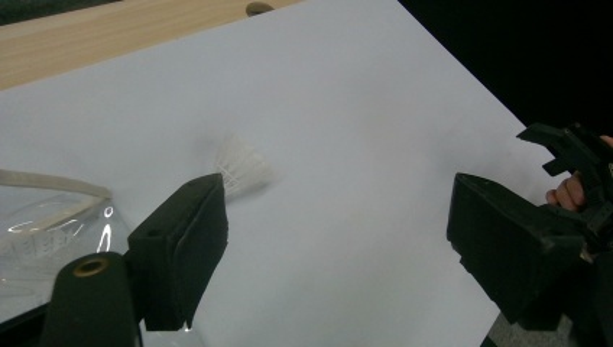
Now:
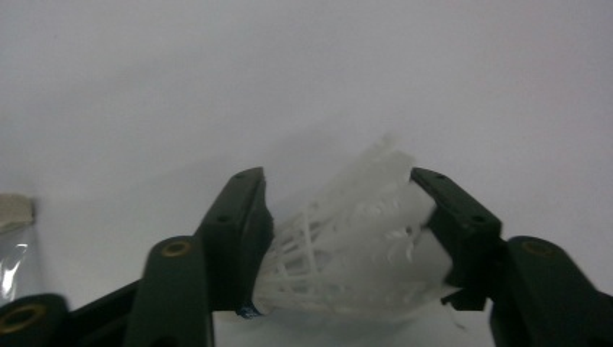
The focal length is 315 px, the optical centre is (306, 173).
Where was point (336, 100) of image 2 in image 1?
[228, 133]
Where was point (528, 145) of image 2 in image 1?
[308, 141]
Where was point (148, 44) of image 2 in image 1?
[137, 117]
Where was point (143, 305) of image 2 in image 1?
on the gripper
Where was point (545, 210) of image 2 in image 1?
[316, 164]
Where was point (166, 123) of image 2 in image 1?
[157, 151]
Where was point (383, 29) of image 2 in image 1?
[244, 99]
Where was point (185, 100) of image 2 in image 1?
[162, 140]
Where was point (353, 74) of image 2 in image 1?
[234, 121]
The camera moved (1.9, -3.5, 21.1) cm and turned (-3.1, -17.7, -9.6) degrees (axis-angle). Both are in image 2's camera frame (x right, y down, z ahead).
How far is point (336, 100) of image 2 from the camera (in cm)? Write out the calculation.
Match in image 1: (228, 133)
Lens distortion: small
Corrected for the turn = (228, 133) rotated by (3.1, 17.7, 9.6) degrees = (335, 112)
Disparity in y = 112 - 100 = 12 px
Pixels from centre = 112 - 173 = -61 px
Depth = (focal length * move down - pixels from centre * move ahead) / disparity = (315 * (-3.5) - (-61) * 21.1) / 12 = (-1102.5 - (-1287.1)) / 12 = 184.6 / 12 = 15.4 cm
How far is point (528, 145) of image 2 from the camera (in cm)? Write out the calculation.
Match in image 1: (308, 141)
Lens distortion: small
Corrected for the turn = (308, 141) rotated by (3.1, 17.7, 9.6) degrees = (416, 131)
Disparity in x = 416 - 528 = -112 px
Pixels from centre = 416 - 306 = 110 px
Depth = (focal length * move right - pixels from centre * move ahead) / disparity = (315 * 1.9 - 110 * 21.1) / (-112) = (598.5 - 2321) / (-112) = -1722.5 / (-112) = 15.4 cm
